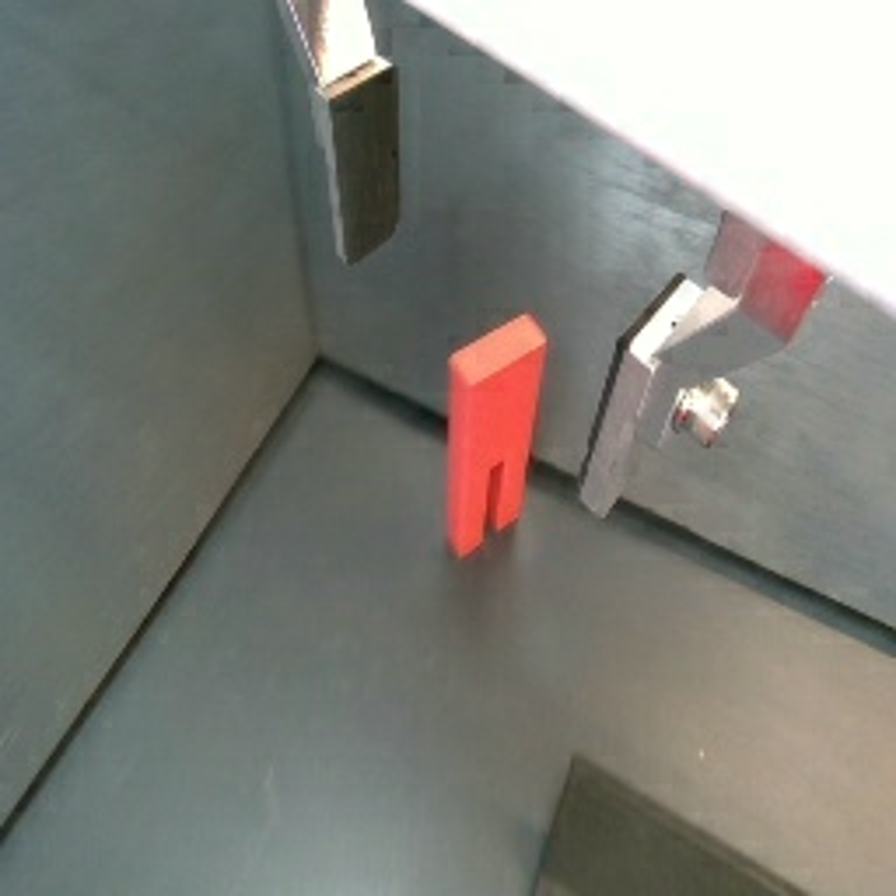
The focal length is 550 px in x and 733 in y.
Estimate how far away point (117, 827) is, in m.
0.233
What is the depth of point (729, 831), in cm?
23.3
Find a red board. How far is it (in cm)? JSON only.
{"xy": [495, 379], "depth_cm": 22.4}
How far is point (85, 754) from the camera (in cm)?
24.7
